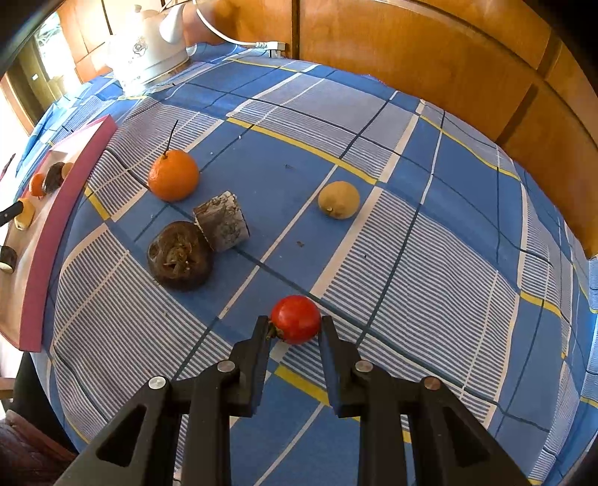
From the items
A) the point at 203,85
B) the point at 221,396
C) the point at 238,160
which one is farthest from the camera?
the point at 203,85

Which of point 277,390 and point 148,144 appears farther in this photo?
point 148,144

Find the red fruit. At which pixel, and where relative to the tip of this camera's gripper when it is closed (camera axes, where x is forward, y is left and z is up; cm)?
(296,319), offset (-2.1, 0.0, 0.8)

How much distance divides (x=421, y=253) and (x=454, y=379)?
96 mm

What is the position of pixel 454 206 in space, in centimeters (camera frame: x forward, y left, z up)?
(16.6, -14.5, 4.9)

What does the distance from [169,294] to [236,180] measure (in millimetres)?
100

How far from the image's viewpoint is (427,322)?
0.131 m

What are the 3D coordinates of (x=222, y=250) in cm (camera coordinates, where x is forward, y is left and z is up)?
(13.5, 4.4, 0.6)

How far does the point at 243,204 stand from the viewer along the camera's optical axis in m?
0.163

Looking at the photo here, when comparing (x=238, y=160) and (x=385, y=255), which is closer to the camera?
(x=385, y=255)

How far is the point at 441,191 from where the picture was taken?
0.172 metres

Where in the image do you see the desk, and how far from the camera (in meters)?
[411, 243], 0.153 meters

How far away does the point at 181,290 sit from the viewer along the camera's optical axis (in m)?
0.137

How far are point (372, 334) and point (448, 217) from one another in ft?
0.400

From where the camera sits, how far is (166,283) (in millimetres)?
122

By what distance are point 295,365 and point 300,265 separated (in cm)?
6.1

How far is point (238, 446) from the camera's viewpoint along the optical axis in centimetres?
9.9

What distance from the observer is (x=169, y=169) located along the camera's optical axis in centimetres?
13.8

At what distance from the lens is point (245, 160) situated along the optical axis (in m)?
0.180
